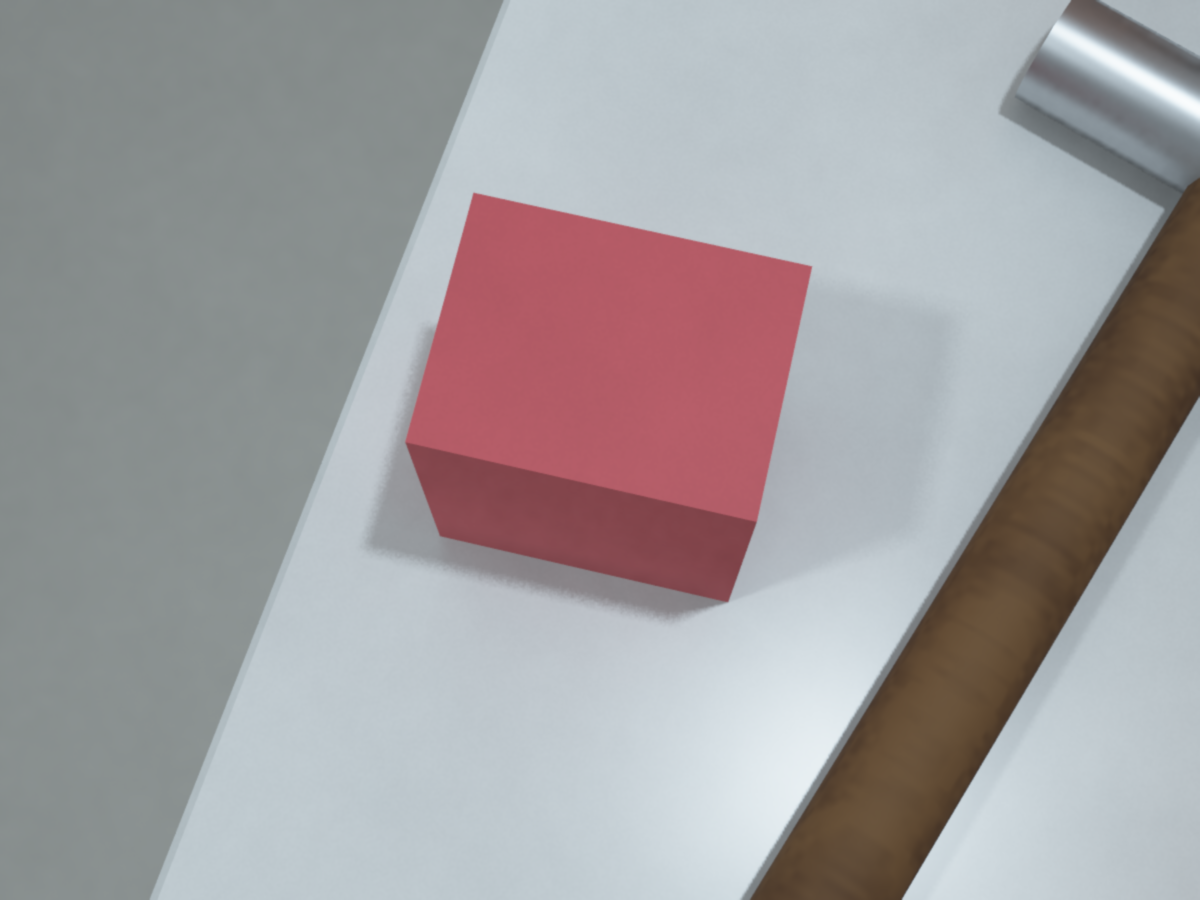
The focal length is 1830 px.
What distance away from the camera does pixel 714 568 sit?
36.1cm

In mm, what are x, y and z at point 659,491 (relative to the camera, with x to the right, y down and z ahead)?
(10, 7, 320)

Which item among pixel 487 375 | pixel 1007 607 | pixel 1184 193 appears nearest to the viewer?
pixel 487 375

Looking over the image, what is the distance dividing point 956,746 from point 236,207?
100.1 cm

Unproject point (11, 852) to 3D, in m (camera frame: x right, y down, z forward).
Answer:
(-0.371, 0.254, 1.158)

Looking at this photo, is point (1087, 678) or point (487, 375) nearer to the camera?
point (487, 375)

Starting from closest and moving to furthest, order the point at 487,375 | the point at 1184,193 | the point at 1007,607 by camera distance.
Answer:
the point at 487,375 → the point at 1007,607 → the point at 1184,193

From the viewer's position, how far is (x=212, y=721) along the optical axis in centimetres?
118.0

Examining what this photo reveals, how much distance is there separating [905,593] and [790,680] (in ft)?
0.10

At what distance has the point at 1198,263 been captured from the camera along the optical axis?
38.3 centimetres

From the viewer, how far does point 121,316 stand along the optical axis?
1255 millimetres

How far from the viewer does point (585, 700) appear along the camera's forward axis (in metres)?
0.38

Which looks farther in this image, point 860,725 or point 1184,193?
point 1184,193

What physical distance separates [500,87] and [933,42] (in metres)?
0.10

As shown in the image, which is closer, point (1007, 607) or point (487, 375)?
point (487, 375)

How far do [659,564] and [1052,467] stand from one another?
3.24 inches

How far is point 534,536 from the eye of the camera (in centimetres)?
37.1

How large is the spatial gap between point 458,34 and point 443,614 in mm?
985

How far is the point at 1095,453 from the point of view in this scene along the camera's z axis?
0.37 m

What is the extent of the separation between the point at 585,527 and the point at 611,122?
4.39 inches

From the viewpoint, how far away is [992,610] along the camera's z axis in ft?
1.19

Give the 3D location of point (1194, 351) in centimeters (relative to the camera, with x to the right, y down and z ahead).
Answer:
(12.3, -2.0, 37.9)

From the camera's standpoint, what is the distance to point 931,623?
1.207 ft
